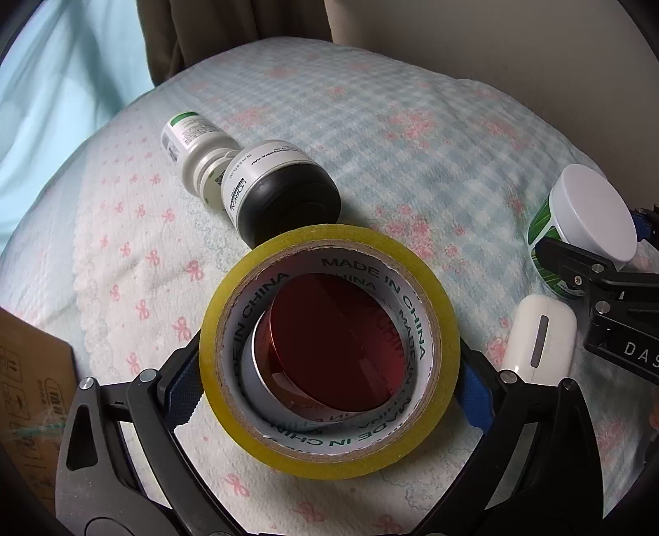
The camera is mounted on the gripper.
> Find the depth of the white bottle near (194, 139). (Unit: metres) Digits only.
0.138
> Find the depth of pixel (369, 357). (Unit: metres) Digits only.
0.076
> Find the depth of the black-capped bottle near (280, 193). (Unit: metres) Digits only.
0.104
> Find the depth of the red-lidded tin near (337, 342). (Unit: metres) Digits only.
0.076
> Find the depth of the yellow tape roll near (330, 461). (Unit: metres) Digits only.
0.061
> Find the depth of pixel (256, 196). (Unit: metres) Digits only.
0.104
